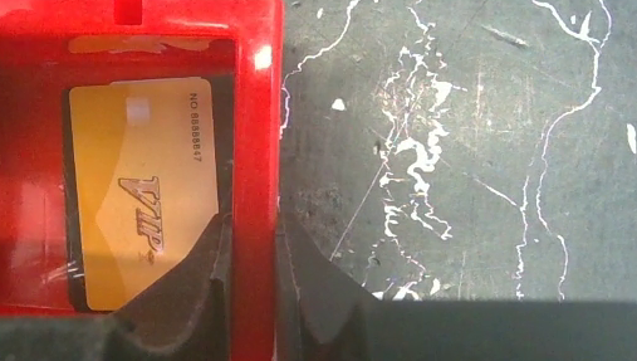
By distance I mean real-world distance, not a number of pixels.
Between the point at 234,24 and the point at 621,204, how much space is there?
15.5 centimetres

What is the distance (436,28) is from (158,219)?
0.398ft

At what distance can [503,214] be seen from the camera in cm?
20.4

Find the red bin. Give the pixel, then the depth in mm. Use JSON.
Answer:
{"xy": [107, 11], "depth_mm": 124}

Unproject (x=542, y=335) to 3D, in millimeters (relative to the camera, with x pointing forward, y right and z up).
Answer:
(37, 14, -10)

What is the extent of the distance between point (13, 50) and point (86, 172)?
5.1 cm

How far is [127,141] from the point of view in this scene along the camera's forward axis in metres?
0.192

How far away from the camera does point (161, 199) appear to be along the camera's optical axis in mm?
195

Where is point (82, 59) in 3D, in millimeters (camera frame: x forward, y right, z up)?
(184, -84, 43)

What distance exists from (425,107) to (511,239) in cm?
5.7

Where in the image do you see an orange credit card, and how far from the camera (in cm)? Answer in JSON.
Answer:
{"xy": [138, 194], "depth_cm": 19.5}

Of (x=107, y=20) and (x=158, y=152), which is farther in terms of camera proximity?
(x=158, y=152)

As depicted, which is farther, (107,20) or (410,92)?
(410,92)

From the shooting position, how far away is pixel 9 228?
7.85 inches

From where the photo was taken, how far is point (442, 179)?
20.3 centimetres

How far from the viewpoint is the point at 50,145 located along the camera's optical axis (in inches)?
7.64

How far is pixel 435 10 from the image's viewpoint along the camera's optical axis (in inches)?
7.67

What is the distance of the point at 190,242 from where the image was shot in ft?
0.650
